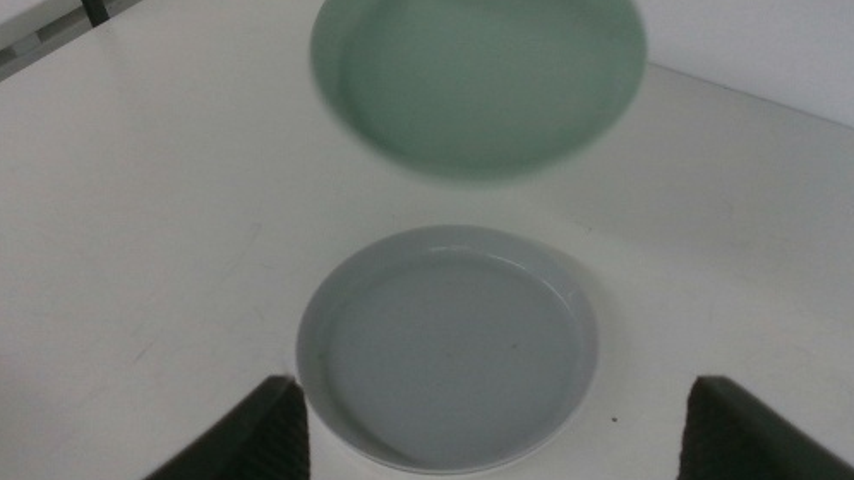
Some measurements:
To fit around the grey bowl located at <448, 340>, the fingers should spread 18.5 centimeters.
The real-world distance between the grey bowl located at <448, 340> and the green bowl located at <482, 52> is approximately 18.1 centimeters.
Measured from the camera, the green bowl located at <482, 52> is 42.8 centimeters away.
